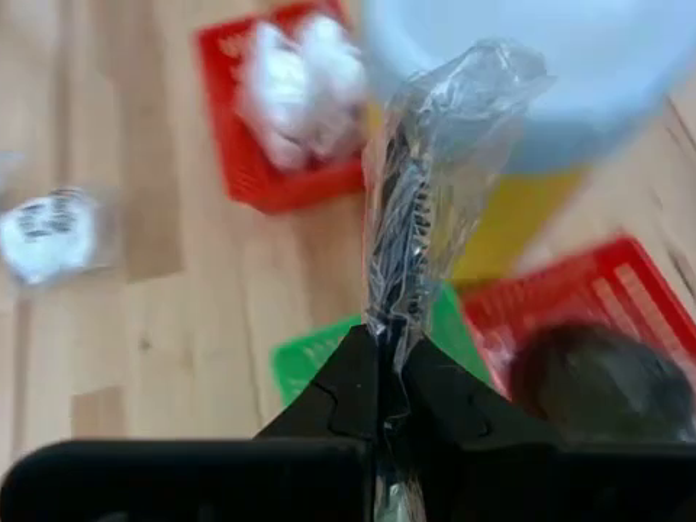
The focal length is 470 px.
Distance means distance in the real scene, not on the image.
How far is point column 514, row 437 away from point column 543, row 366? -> Approximately 25.7 centimeters.
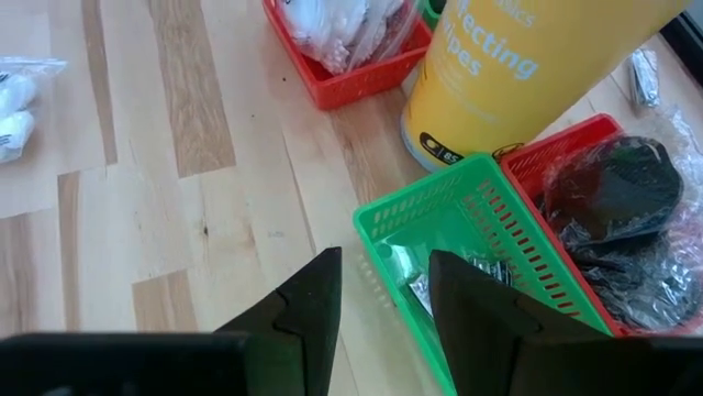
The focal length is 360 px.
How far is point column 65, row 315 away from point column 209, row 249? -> Approximately 10.1 centimeters.
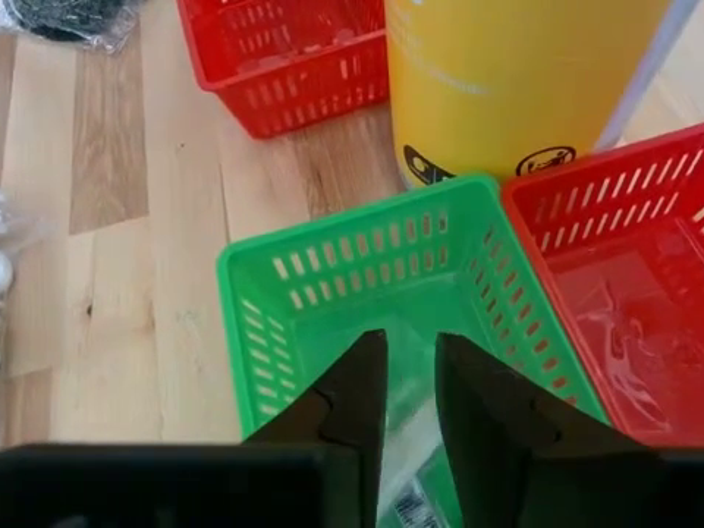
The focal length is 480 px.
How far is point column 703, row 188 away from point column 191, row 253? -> Approximately 24.8 centimeters.
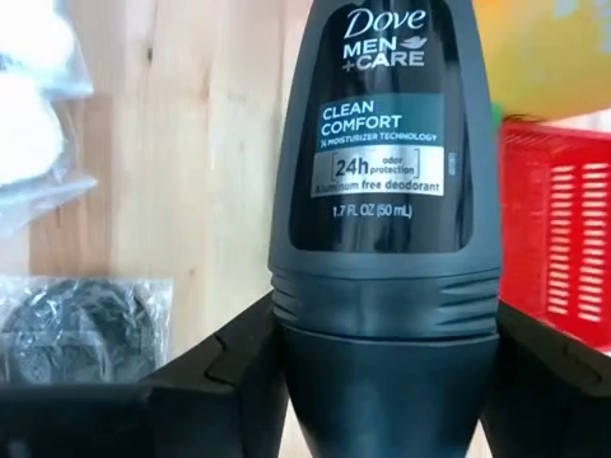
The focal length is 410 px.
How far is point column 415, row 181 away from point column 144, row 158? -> Approximately 20.9 centimeters.
